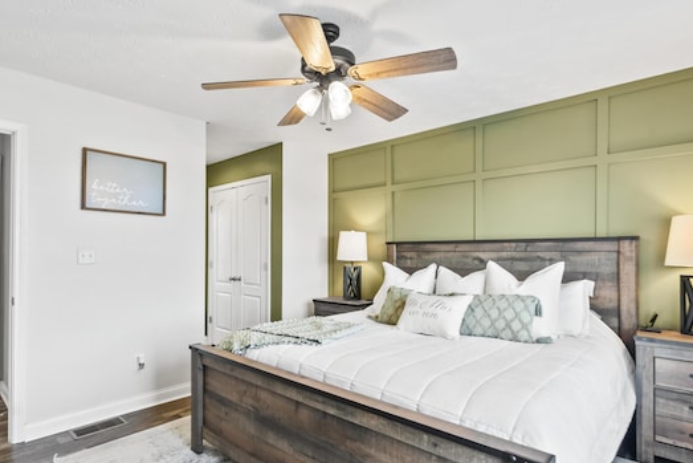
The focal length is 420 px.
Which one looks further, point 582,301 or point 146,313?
point 146,313

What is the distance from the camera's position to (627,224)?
3.02 metres

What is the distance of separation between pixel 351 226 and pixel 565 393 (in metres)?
3.20

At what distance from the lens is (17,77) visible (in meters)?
2.70

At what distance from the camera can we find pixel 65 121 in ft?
9.55

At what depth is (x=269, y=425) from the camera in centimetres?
209

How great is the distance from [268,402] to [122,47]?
2.17m

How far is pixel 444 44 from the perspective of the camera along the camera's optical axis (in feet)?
7.98

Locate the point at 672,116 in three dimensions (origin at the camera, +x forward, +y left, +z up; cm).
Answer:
(288, -215, 76)

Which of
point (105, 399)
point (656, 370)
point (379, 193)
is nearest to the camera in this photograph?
point (656, 370)

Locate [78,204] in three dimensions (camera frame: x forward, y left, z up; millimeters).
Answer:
(2962, 1958, 194)

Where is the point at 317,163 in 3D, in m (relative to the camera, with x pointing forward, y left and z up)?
(4.82, 0.34, 0.78)

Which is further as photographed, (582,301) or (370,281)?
(370,281)

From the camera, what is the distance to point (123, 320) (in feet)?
10.5

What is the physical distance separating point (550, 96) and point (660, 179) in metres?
0.94

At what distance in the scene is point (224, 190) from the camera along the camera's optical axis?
5.24 metres

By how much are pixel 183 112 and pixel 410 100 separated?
1.88 m

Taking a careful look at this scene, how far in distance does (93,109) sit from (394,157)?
271 centimetres

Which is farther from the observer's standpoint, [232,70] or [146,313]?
[146,313]

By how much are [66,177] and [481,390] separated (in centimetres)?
301

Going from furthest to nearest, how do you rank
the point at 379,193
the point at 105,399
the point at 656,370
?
the point at 379,193 → the point at 105,399 → the point at 656,370

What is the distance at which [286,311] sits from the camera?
438 centimetres

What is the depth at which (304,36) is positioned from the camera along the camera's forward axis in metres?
1.76
